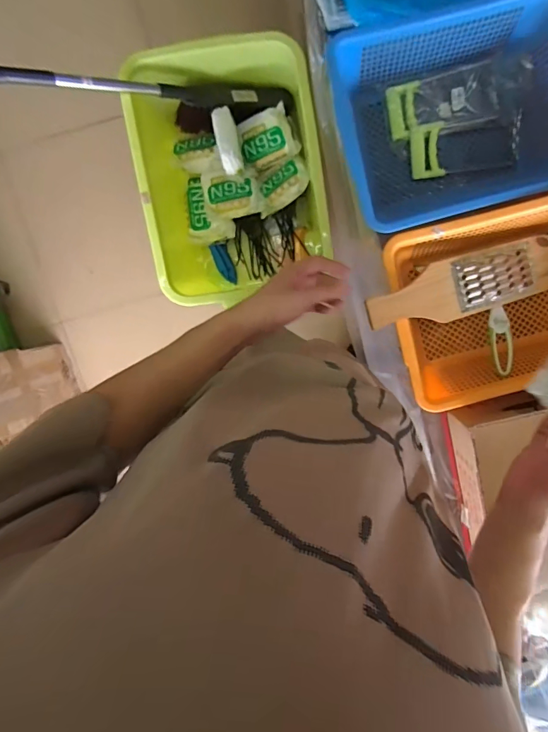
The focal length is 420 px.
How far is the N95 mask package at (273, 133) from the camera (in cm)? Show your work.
Opposite edges: (241, 152), (293, 126)
Real size ≈ 13.0 cm
Size in pixels = sqrt((293 - 241)^2 + (152 - 126)^2) = 58 px
Distance = focal length * real size / size in pixels = 420 * 13.0 / 58 = 94.1 cm
